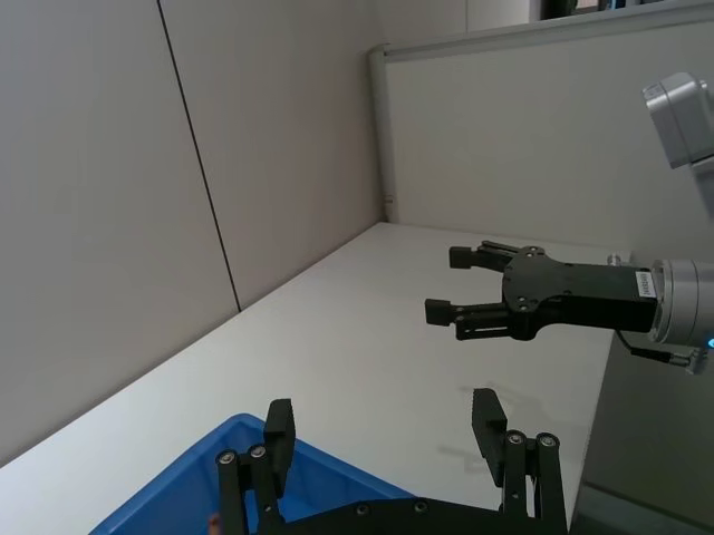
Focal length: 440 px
1. Find the depth of pixel (x=196, y=56). Tell me briefly.
It's roughly 0.562 m from the lens.
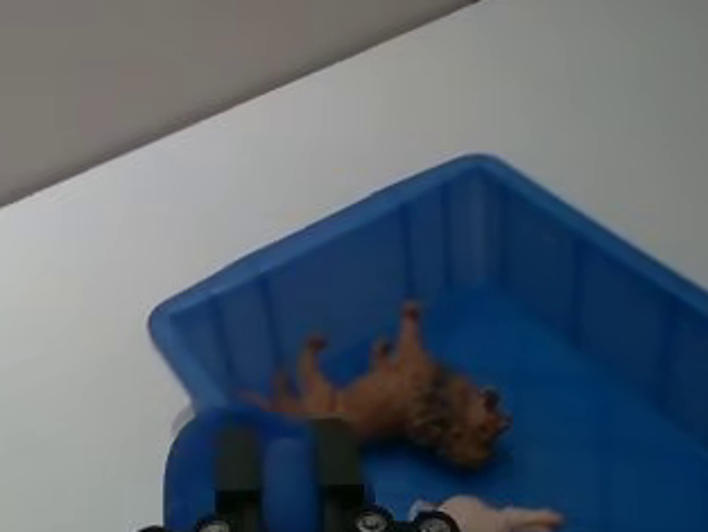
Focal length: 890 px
2. Find the depth of pixel (x=503, y=417). Tell me briefly.
It's roughly 0.355 m from the lens.
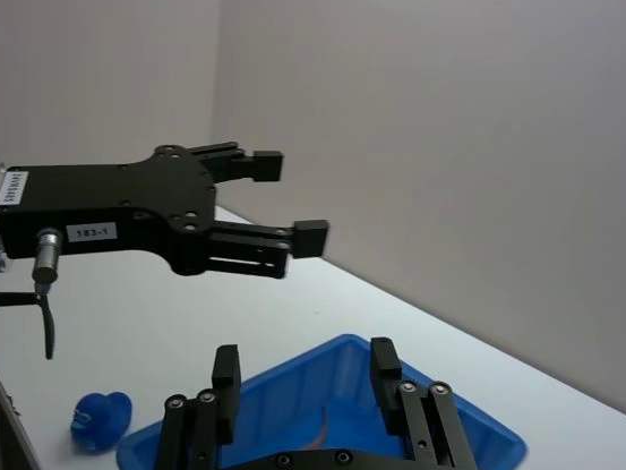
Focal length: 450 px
3. Find the depth of pixel (x=160, y=304). Tell me briefly.
It's roughly 0.565 m from the lens.
